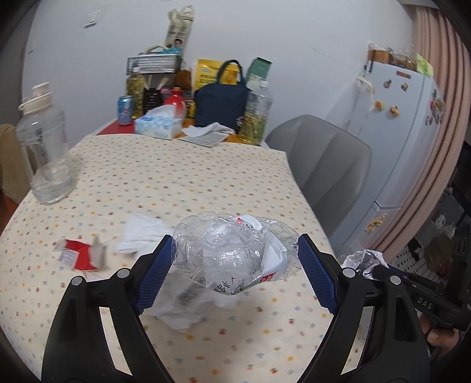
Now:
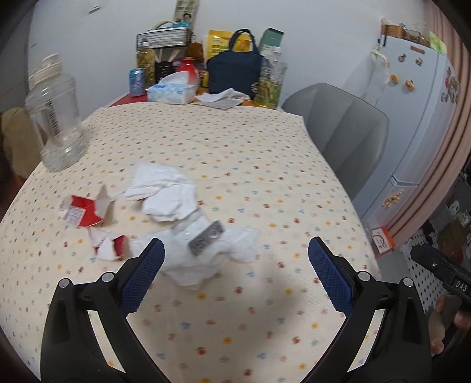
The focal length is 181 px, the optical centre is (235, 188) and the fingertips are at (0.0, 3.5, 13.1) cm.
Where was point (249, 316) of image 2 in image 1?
[233, 352]
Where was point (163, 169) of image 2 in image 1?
[151, 222]
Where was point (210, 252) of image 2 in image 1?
[197, 301]
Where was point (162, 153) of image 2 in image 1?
[148, 197]
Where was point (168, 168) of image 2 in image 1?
[155, 222]
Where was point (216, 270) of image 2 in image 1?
[203, 315]
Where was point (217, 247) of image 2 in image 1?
[203, 297]
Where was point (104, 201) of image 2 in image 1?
[97, 250]
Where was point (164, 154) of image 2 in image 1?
[151, 199]
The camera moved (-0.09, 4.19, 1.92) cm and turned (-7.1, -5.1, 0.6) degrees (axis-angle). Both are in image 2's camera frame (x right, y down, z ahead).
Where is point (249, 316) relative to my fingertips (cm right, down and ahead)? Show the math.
In image 1: (233, 352)
Lens distortion: too large to triangulate
Depth ≈ 13.9 cm
Right of the camera ≈ 1.4 cm
Down from the camera ≈ 12.0 cm
From the fingertips = (right, down, depth) - fingertips = (1.4, 12.0, 13.9) - (0.0, 3.5, 13.1) = (1.4, 8.5, 0.8) cm
Between the fingers? no
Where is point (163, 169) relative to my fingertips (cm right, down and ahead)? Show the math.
In image 1: (151, 222)
Lens distortion: too large to triangulate
Depth ≈ 21.0 cm
Right of the camera ≈ -8.8 cm
Down from the camera ≈ -2.4 cm
From the fingertips = (right, down, depth) - fingertips = (-8.8, -2.4, 21.0) - (0.0, 3.5, 13.1) = (-8.8, -5.9, 7.9) cm
Between the fingers? no
